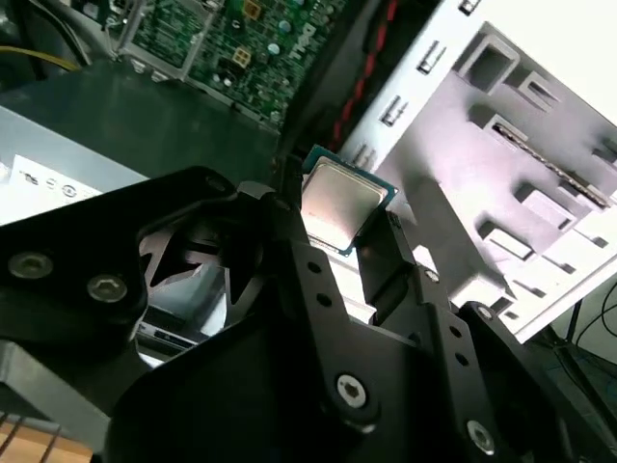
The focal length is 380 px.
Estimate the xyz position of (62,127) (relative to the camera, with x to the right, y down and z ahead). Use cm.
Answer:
(-11.2, -4.6, 17.2)

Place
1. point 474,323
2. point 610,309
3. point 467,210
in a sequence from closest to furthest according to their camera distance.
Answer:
point 474,323 < point 467,210 < point 610,309

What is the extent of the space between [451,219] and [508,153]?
0.097m

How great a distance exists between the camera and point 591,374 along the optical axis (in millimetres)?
1610

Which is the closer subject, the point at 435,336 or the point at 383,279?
the point at 435,336

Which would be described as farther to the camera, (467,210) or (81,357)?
(467,210)

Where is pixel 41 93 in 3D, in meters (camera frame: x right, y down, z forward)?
(-0.130, -0.067, 0.185)

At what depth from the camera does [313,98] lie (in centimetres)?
15.7

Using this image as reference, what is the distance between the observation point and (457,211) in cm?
35.7

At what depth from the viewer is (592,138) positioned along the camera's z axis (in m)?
0.318

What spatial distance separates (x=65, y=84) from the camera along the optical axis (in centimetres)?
20.2

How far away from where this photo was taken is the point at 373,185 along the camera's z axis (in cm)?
14.6

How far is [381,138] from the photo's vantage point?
15.0cm

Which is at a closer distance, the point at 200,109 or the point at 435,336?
the point at 435,336

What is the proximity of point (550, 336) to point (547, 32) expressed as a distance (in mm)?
1225

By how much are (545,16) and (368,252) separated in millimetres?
249

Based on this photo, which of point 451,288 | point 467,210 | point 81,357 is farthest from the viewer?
point 467,210

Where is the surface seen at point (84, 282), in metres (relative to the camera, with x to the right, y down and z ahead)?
(-0.038, 0.009, 0.064)

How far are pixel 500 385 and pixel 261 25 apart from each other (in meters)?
0.266

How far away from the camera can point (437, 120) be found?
0.312 meters

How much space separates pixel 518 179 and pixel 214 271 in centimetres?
28.2

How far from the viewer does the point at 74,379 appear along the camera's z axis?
0.058 meters

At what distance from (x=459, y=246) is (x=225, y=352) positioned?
0.217 m
